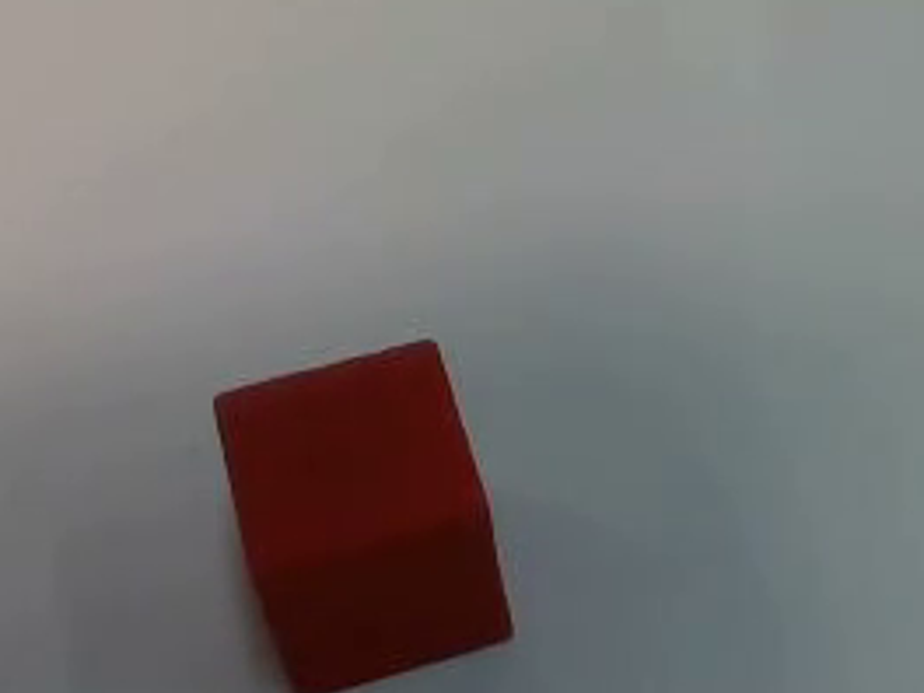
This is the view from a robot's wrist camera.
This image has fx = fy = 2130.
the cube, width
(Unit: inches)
Around 2.0 inches

